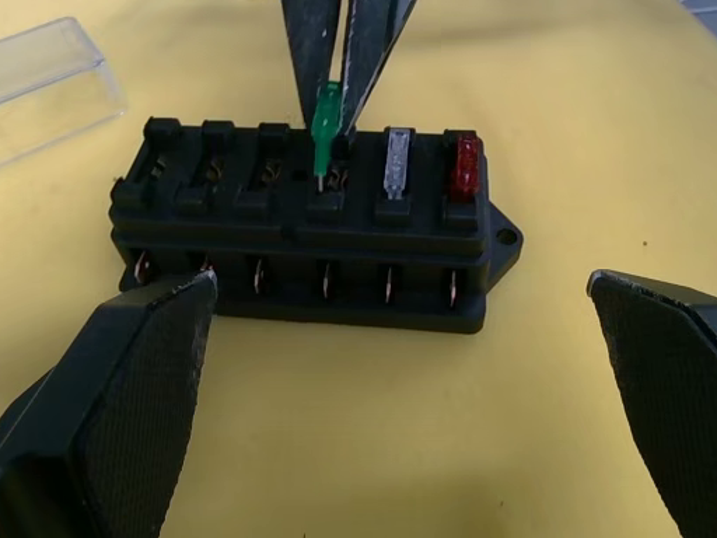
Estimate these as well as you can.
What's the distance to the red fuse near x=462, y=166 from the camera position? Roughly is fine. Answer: 5 in
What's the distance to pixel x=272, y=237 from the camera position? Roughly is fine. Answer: 5 in
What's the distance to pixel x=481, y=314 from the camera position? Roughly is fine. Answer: 5 in
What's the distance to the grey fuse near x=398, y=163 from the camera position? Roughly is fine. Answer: 5 in
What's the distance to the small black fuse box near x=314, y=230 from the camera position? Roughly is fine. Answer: 5 in
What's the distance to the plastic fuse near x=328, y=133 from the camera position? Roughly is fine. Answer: 5 in
